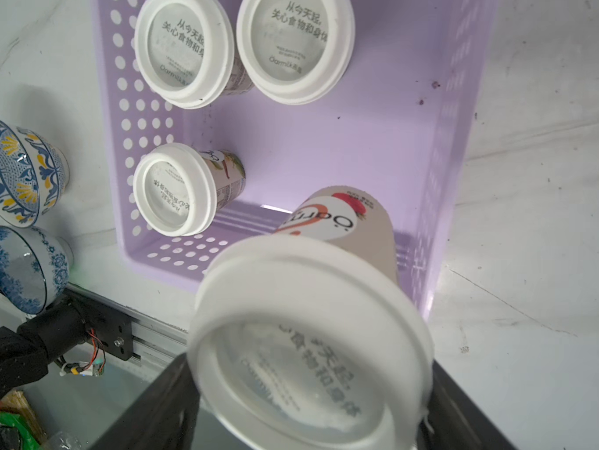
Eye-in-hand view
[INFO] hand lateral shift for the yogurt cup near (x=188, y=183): Left: 3.4 inches.
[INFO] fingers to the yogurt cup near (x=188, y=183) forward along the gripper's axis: 5.2 inches.
